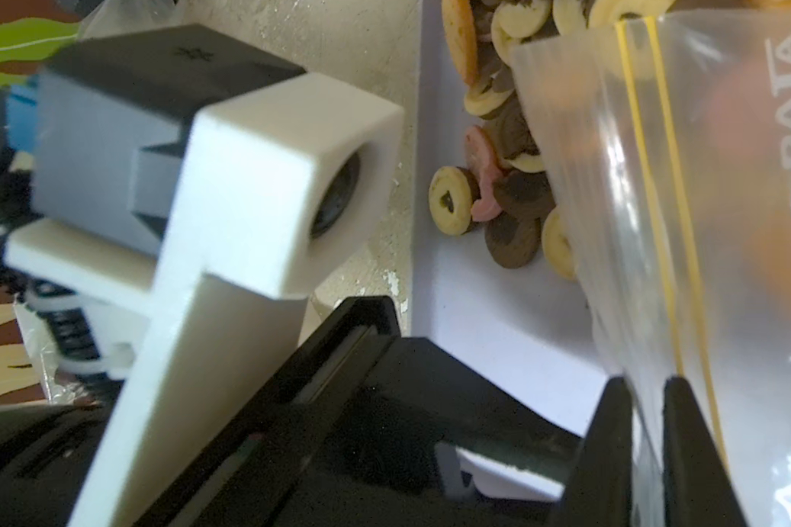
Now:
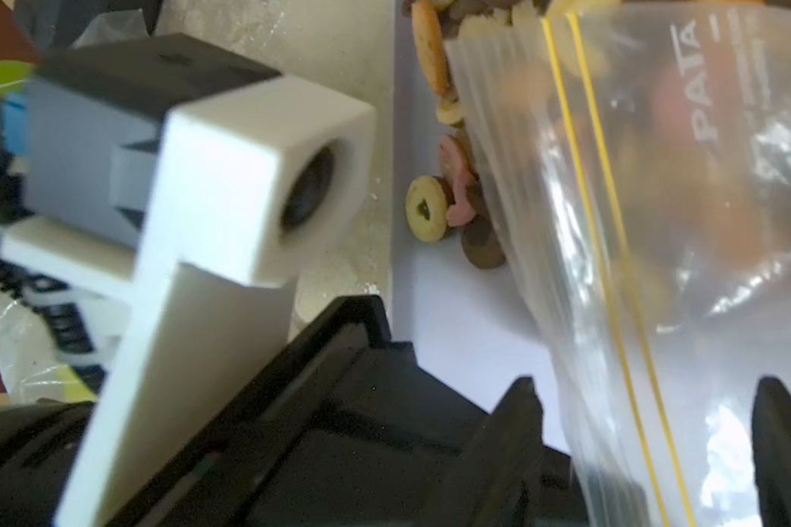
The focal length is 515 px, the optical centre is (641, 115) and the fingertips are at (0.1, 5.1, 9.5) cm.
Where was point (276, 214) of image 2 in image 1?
[307, 224]
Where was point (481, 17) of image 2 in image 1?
[518, 6]
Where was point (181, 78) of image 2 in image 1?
[206, 76]
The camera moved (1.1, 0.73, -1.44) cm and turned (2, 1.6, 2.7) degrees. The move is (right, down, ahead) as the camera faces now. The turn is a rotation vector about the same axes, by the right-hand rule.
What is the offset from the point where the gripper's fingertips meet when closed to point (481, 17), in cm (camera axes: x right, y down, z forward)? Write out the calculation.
Match in image 1: (518, 6)
Lens distortion: small
Without the rotation = (518, 6) rotated by (-2, -1.6, -2.7) degrees = (499, 30)
Disparity in x = 499 - 481 = 18 px
Pixels from centre = 499 - 641 = -142 px
Depth = (focal length * move right - pixels from centre * move ahead) / disparity = (515 * 1.1 - (-142) * (-1.44)) / 18 = (566.5 - 204.48) / 18 = 362.02 / 18 = 20.1 cm
Right of the camera: about -6.3 cm
Down from the camera: about -3.5 cm
Offset = (right, down, depth) - fingertips = (-6.3, -3.5, 20.1) - (0.1, 5.1, 9.5) = (-6.4, -8.6, 10.6) cm
If I closed now, would that point be between the fingertips? no
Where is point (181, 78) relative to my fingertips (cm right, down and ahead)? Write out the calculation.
Match in image 1: (206, 76)
Lens distortion: small
Without the rotation = (206, 76) rotated by (-2, -1.6, -2.7) degrees = (180, 115)
Disparity in y = 115 - 78 = 37 px
Pixels from centre = 115 - 115 = 0 px
Depth = (focal length * move down - pixels from centre * move ahead) / disparity = (515 * 0.73 - 0 * (-1.44)) / 37 = (375.95 - 0) / 37 = 375.95 / 37 = 10.2 cm
Right of the camera = (x - centre x) * depth / focal length = (181 - 641) * 10.2 / 515 = -9.1 cm
Down from the camera = (y - centre y) * depth / focal length = (78 - 115) * 10.2 / 515 = -0.7 cm
Offset = (right, down, depth) - fingertips = (-9.1, -0.7, 10.2) - (0.1, 5.1, 9.5) = (-9.2, -5.8, 0.7) cm
If I closed now, would that point be between the fingertips? no
